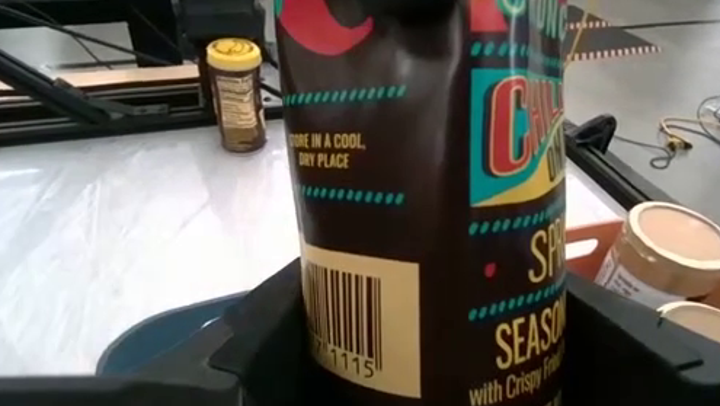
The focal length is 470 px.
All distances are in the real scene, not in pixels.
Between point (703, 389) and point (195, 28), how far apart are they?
0.502 meters

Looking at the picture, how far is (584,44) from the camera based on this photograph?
3.096 m

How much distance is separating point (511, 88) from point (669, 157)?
2.439 metres

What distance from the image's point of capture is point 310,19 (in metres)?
0.073

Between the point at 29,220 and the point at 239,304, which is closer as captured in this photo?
the point at 239,304

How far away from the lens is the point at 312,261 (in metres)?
0.082

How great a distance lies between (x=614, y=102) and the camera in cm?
246.6

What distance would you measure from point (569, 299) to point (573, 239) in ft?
0.888

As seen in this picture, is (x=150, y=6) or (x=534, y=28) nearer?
(x=534, y=28)

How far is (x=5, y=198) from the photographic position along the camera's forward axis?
446 millimetres

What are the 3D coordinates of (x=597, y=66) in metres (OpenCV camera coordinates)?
(1.467, -0.846, 2.831)

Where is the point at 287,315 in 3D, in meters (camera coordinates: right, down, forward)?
(-0.012, 0.019, 0.079)

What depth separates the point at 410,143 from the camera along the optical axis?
0.069m

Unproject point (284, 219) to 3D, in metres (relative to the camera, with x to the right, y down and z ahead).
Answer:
(-0.070, 0.015, 0.442)

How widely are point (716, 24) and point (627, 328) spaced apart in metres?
4.703

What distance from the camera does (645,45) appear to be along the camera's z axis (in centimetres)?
314.5

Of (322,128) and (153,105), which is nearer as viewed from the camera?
(322,128)

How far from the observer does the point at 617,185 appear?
47.9cm

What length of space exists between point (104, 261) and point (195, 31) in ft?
0.776

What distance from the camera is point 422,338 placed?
2.90 inches

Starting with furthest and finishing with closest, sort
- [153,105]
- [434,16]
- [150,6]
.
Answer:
1. [150,6]
2. [153,105]
3. [434,16]

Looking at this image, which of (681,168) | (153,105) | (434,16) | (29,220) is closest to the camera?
(434,16)

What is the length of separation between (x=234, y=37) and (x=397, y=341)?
1.540 feet
